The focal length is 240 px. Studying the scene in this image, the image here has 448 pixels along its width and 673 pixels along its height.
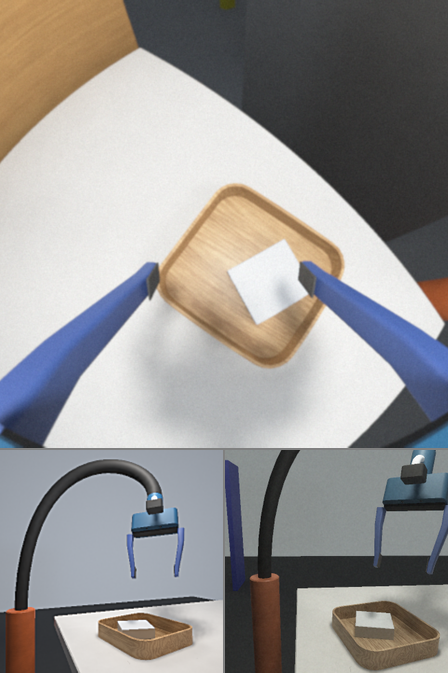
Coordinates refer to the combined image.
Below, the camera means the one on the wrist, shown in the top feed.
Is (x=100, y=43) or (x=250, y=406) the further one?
(x=100, y=43)

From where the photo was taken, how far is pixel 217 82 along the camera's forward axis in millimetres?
1376

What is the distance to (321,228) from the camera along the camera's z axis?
11.61 inches

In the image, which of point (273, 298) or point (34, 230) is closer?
point (273, 298)

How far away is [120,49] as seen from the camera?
0.41 meters

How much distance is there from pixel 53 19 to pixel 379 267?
0.65m

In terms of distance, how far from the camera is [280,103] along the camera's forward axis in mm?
748

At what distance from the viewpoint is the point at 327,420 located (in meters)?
0.23

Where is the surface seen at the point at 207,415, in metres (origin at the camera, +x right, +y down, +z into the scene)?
(-0.017, 0.230, 0.232)

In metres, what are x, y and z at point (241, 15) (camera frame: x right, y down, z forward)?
(0.183, -1.894, 1.658)

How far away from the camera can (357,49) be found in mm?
388

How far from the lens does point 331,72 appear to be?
1.639 ft

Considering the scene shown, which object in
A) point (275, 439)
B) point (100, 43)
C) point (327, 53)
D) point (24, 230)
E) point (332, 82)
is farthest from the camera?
point (332, 82)

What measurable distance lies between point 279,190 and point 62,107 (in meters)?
0.43

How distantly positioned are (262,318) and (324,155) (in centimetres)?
69.3

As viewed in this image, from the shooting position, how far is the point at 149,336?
0.26 meters

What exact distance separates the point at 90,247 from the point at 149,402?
21.6 cm
